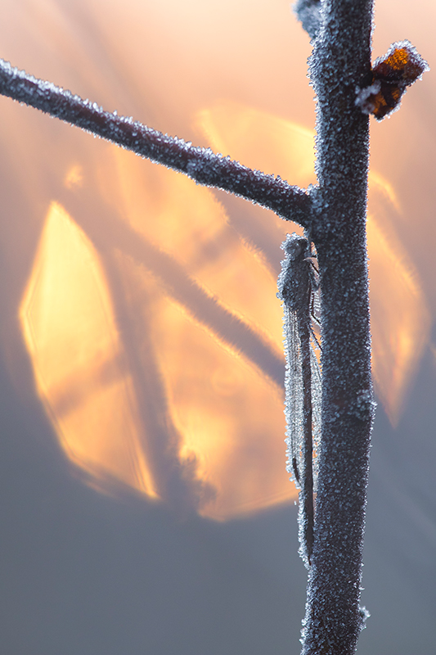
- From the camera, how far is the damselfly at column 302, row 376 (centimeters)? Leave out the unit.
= 6.1
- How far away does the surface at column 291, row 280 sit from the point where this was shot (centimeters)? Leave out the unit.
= 5.9
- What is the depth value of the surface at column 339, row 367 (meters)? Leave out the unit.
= 0.055
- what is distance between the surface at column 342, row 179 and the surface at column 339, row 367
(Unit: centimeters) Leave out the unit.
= 1.8
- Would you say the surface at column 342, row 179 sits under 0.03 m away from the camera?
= No.
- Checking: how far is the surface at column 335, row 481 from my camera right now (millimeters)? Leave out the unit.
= 56
